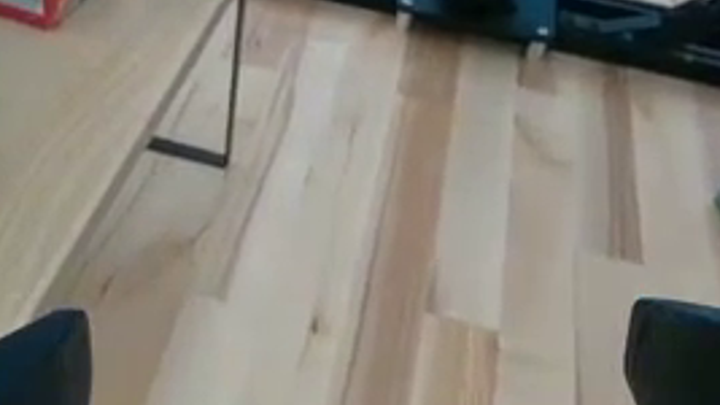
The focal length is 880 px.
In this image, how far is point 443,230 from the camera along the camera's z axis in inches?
22.20

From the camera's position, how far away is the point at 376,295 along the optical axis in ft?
1.691

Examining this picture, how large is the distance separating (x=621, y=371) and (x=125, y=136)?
1.031 feet

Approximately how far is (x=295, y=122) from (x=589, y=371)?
0.830 ft

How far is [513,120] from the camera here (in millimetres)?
658

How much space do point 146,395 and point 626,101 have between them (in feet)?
1.462

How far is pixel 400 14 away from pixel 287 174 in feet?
0.721

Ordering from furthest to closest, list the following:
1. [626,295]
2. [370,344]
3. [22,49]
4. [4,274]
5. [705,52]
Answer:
[705,52] → [626,295] → [370,344] → [22,49] → [4,274]

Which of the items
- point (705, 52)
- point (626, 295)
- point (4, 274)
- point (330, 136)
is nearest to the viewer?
point (4, 274)

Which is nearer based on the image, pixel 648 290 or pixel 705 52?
pixel 648 290

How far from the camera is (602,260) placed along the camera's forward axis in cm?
57.1

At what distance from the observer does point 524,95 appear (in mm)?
683

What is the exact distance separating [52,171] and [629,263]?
381mm

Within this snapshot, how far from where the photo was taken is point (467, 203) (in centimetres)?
58.7

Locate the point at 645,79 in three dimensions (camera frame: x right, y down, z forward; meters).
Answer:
(0.228, -0.099, 0.727)

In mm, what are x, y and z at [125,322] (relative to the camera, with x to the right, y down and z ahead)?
(-129, 66, 469)

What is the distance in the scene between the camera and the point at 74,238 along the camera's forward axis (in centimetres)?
31.5

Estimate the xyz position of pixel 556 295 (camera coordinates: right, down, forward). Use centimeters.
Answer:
(11.7, 5.6, 54.2)

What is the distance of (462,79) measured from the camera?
2.240ft

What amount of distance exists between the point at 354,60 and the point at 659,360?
1.930ft

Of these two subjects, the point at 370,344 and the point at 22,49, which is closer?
the point at 22,49

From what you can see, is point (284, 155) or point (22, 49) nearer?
point (22, 49)

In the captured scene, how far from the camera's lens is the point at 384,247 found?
1.787 ft
